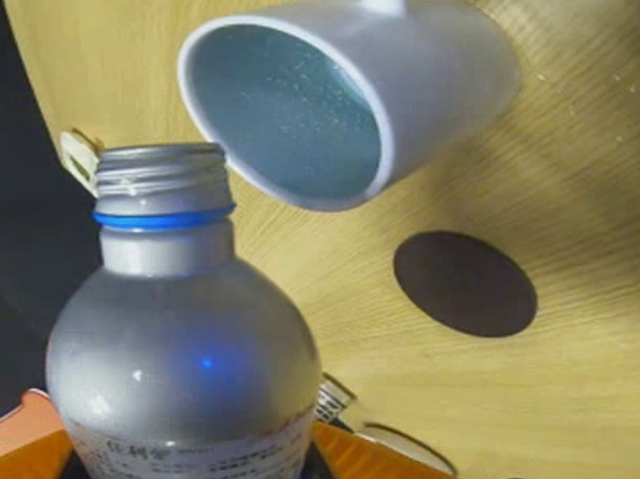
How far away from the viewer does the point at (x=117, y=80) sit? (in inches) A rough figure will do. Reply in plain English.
Somewhere near 13 inches.
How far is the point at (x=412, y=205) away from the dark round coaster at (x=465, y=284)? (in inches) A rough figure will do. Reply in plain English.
It's about 2 inches.
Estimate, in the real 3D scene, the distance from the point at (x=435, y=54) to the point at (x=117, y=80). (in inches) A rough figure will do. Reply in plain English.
Somewhere around 13 inches.
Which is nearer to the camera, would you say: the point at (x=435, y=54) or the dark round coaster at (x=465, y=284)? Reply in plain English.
Looks like the point at (x=435, y=54).
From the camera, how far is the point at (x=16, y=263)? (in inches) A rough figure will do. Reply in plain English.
It's about 26 inches away.
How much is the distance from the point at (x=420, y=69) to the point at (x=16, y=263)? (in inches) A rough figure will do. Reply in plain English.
Close to 32 inches.
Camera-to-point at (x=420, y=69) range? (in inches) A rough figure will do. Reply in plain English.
I'd say 4 inches.
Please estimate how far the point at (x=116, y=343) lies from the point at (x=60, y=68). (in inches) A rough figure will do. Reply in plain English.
Roughly 18 inches in a straight line.
